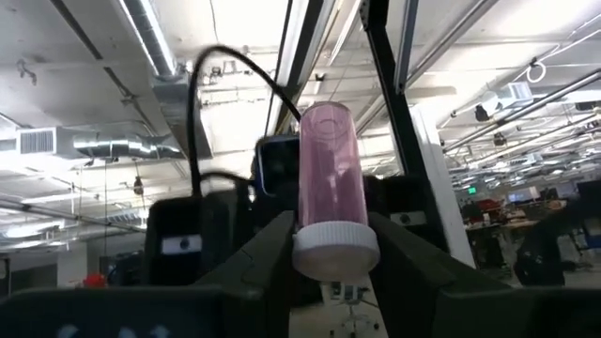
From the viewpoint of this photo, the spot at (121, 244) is 443.7cm away.
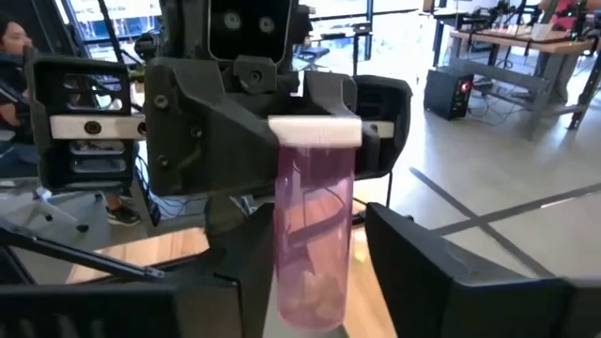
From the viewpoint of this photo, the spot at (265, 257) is 8.6cm away.
